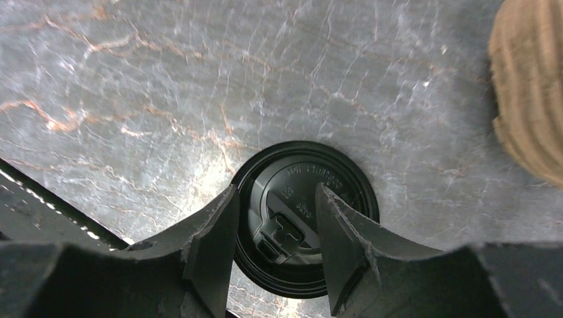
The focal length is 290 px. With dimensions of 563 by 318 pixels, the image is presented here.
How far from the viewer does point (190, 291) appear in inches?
2.76

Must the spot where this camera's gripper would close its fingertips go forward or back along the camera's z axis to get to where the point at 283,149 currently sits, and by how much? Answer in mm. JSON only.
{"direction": "forward", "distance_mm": 34}

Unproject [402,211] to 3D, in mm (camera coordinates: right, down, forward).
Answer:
(77, 32, 179)

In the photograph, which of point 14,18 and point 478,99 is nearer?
point 478,99

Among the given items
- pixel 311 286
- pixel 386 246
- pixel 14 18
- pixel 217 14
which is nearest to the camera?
pixel 386 246

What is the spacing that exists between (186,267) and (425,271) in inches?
1.99

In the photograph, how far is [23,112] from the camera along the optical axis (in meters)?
0.220

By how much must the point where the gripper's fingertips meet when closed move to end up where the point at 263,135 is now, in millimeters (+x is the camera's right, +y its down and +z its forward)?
(-9, -33, 43)

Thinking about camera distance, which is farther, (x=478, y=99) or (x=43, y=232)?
(x=43, y=232)

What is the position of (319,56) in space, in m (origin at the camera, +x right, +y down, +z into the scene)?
(0.026, -0.068, 0.189)

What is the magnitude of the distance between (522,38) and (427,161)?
0.263ft

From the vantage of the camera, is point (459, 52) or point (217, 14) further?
point (217, 14)

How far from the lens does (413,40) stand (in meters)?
0.182

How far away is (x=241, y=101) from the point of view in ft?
0.642

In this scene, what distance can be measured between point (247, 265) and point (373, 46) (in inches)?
6.34

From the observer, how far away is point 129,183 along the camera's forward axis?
0.205m

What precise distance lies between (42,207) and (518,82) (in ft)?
0.992

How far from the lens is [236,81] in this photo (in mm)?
197

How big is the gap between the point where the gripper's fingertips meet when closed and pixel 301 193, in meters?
0.036

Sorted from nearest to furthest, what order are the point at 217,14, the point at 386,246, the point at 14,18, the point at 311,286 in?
the point at 386,246 → the point at 311,286 → the point at 217,14 → the point at 14,18

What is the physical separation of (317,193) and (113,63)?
17.9 cm

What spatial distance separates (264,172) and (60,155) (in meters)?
0.158

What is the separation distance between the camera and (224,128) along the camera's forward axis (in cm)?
19.7

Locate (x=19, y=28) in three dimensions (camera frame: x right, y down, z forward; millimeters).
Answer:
(-203, -103, 223)

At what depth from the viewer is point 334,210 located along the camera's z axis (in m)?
0.106

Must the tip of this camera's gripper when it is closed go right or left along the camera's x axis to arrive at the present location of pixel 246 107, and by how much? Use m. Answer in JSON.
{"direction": "left", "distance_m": 0.021}

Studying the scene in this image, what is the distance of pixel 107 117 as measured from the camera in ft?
0.687
